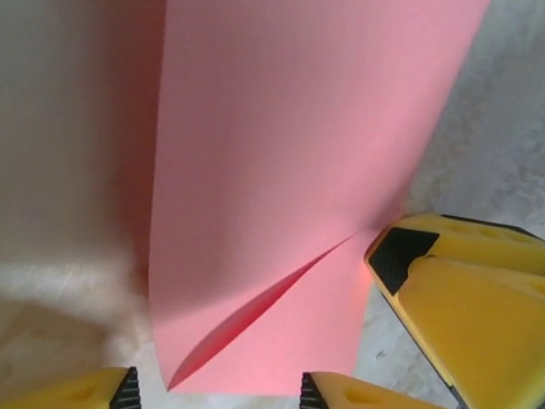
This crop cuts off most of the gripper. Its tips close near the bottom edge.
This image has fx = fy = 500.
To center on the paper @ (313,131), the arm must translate right.
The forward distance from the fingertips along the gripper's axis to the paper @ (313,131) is 0.033 m.
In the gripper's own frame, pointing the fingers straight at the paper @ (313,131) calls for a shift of 0.019 m right and 0.041 m up.
